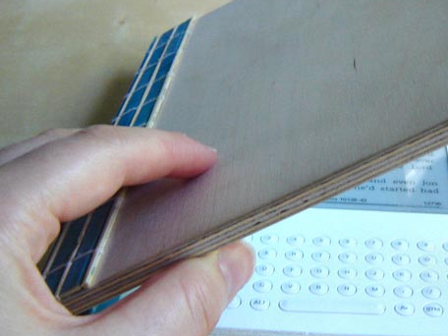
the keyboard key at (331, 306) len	4.2 cm
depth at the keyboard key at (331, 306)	34.9 cm
